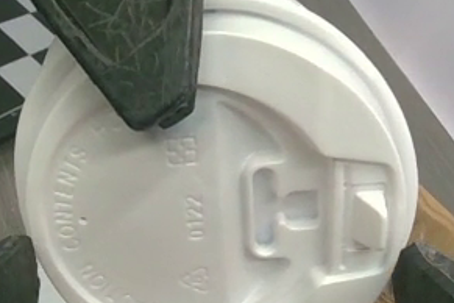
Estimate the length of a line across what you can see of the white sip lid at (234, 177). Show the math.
Actual size ≈ 7.9 cm
Edges: (42, 262), (398, 105)
Size in the image = sqrt((398 - 42)^2 + (262 - 105)^2) = 389 px
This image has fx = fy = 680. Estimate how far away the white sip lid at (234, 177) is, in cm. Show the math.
Distance = focal length * actual size / size in the image = 680 * 7.9 / 389 = 13.8 cm
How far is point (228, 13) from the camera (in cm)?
12.5
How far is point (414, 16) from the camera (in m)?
0.851
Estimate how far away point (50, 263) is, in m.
0.142
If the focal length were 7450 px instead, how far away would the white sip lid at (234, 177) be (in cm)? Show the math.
Distance = focal length * actual size / size in the image = 7450 * 7.9 / 389 = 151.3 cm
